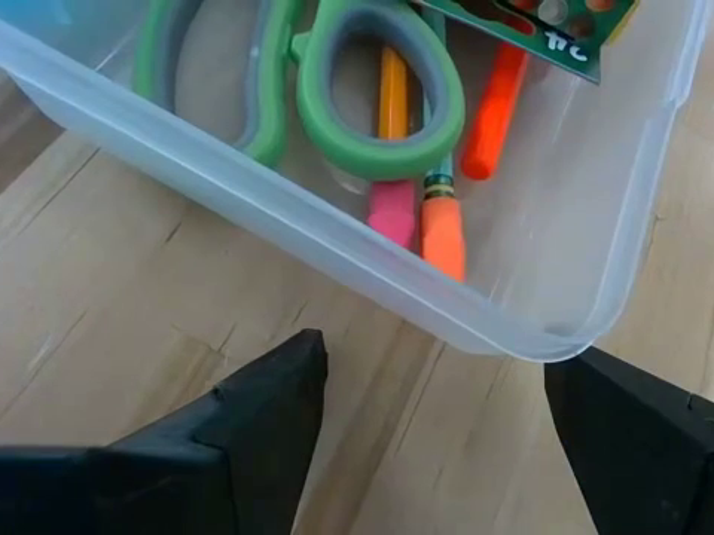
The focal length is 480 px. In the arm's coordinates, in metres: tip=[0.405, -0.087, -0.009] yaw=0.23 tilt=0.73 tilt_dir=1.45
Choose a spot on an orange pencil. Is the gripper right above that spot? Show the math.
Orange pencil: pixel (439, 237)
Spot straight below the gripper: (443, 356)
Gap right in the image ≈ -0.003 m
Gap up in the image ≈ 0.026 m
Image right, in the arm's axes = (cos(yaw), sin(yaw)) = (cos(0.23), sin(0.23)) = (0.974, 0.228)
Image up, in the arm's axes = (-sin(yaw), cos(yaw)) = (-0.228, 0.974)
Move = gap right × image right + gap up × image up = -0.003 × (0.974, 0.228) + 0.026 × (-0.228, 0.974) = (-0.009, 0.025) m
Goal = tip + move = (0.405, -0.087) + (-0.009, 0.025) = (0.396, -0.062) m
Length of the move = √((-0.009)² + 0.025²) = 0.027 m
Lined up (within 0.02 m)? 0.027 ≥ 0.02, so no
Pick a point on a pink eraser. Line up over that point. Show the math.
Pink eraser: pixel (391, 211)
Spot straight below the gripper: (443, 356)
Gap right in the image ≈ -0.014 m
Gap up in the image ≈ 0.033 m
Image right, in the arm's axes = (cos(yaw), sin(yaw)) = (cos(0.23), sin(0.23)) = (0.974, 0.228)
Image up, in the arm's axes = (-sin(yaw), cos(yaw)) = (-0.228, 0.974)
Move = gap right × image right + gap up × image up = -0.014 × (0.974, 0.228) + 0.033 × (-0.228, 0.974) = (-0.021, 0.029) m
Goal = tip + move = (0.405, -0.087) + (-0.021, 0.029) = (0.384, -0.058) m
Length of the move = √((-0.021)² + 0.029²) = 0.036 m
Lined up before the move (within 0.02 m)? 0.036 ≥ 0.02, so no
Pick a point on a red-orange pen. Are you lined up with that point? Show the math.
Red-orange pen: pixel (493, 110)
Spot straight below the gripper: (443, 356)
Gap right in the image ≈ 0.015 m
Gap up in the image ≈ 0.066 m
Image right, in the arm's axes = (cos(yaw), sin(yaw)) = (cos(0.23), sin(0.23)) = (0.974, 0.228)
Image up, in the arm's axes = (-sin(yaw), cos(yaw)) = (-0.228, 0.974)
Move = gap right × image right + gap up × image up = 0.015 × (0.974, 0.228) + 0.066 × (-0.228, 0.974) = (0.000, 0.068) m
Goal = tip + move = (0.405, -0.087) + (0.000, 0.068) = (0.405, -0.019) m
Length of the move = √(0.000² + 0.068²) = 0.068 m
Lined up (within 0.02 m)? 0.068 ≥ 0.02, so no
